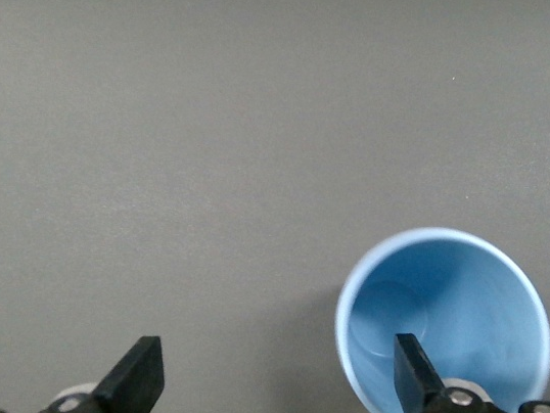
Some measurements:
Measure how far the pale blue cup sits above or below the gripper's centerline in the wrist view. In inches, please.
Up 0.6 inches
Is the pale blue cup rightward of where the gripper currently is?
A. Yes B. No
A. Yes
